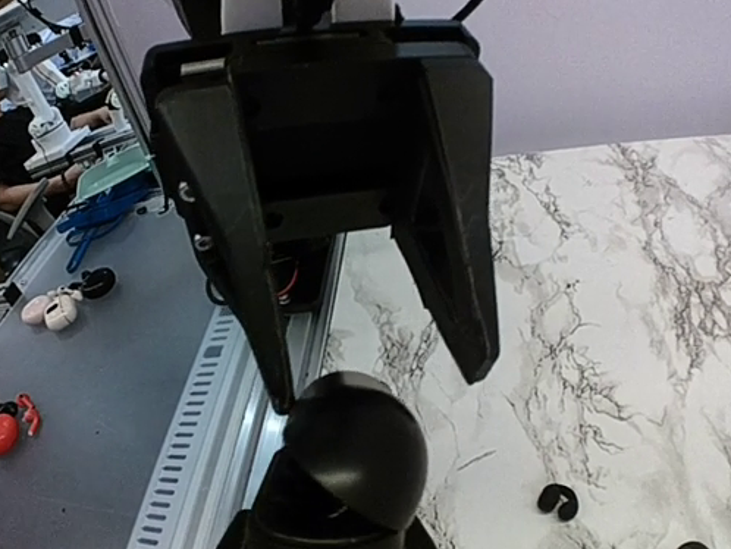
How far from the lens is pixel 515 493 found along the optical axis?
0.967 ft

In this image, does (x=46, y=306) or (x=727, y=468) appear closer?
(x=727, y=468)

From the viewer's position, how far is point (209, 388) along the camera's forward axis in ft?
1.39

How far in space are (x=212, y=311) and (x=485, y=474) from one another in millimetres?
323

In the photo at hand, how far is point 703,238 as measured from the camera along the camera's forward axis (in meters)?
0.42

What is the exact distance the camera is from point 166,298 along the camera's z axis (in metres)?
0.54

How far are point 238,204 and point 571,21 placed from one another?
24.43 inches

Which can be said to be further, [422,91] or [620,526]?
[620,526]

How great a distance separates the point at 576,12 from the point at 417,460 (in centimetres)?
65.4

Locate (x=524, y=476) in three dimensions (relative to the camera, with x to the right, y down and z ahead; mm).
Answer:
(105, 130, 302)

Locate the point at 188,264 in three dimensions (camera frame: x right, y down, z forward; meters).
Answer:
(-0.213, -0.012, 0.586)

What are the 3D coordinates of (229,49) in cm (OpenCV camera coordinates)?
(-3.8, -6.5, 13.1)

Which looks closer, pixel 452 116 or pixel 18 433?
pixel 452 116

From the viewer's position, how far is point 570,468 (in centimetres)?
29.7

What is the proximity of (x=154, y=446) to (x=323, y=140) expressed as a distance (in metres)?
0.34

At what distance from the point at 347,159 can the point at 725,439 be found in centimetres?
31.8

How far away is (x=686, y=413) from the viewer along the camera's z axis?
0.30 m

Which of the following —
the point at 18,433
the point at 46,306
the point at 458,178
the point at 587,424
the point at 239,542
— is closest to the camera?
the point at 239,542

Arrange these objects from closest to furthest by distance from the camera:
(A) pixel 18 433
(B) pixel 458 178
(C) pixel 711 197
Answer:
(B) pixel 458 178, (A) pixel 18 433, (C) pixel 711 197

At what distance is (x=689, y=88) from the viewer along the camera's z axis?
591mm

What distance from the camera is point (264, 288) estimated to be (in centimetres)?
10.3

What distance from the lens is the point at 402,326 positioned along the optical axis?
1.418 ft

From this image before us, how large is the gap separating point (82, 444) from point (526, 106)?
0.66 m
